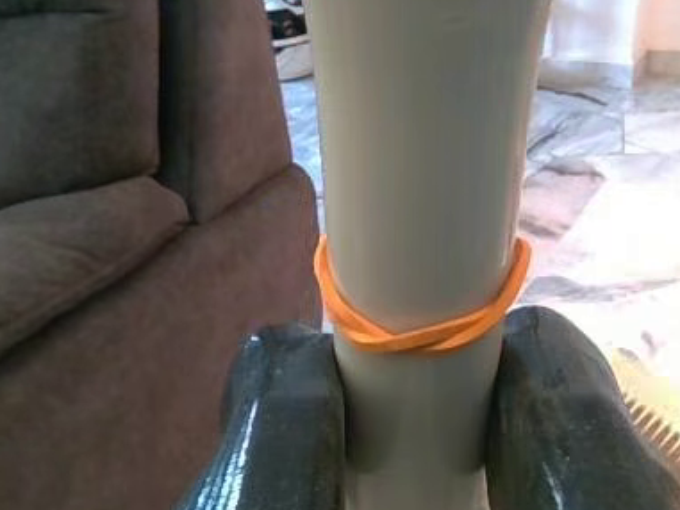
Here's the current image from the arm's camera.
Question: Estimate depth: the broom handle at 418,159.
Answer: 0.067 m.

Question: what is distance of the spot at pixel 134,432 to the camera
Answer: 0.831 m.

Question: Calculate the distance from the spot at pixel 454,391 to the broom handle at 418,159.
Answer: 0.028 m.

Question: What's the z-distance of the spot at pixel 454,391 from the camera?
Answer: 0.080 m.

